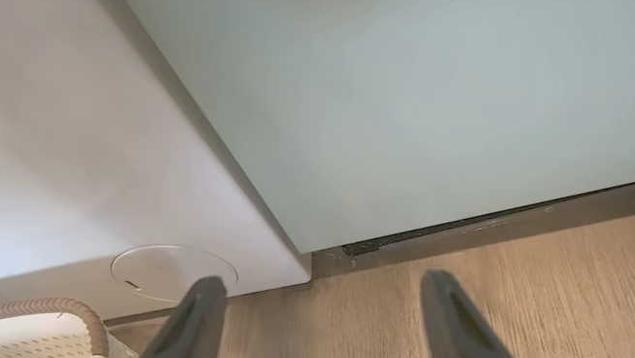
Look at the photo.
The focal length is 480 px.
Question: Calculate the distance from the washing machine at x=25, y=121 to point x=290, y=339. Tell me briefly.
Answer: Straight line: 0.294 m.

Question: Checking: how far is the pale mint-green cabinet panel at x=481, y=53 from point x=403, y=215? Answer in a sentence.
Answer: The distance is about 0.148 m.

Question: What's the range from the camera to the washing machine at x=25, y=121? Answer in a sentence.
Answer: The depth is 0.282 m.

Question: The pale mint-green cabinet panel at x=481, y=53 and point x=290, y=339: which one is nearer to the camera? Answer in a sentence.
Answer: It looks like the pale mint-green cabinet panel at x=481, y=53 is nearer.

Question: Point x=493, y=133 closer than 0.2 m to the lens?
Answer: No

